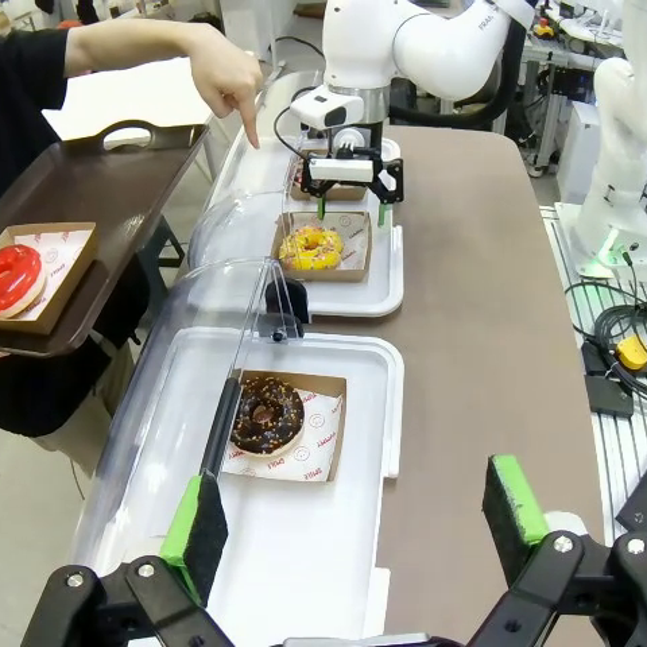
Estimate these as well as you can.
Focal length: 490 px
Q: Always grabbing the leftmost remaining item in view, which of the red donut at [7, 282] or the yellow sprinkled donut at [313, 248] gets picked second?
A: The yellow sprinkled donut.
Q: Should the camera swing right or left to bring the red donut at [7, 282] toward the centre of the view?
A: Left.
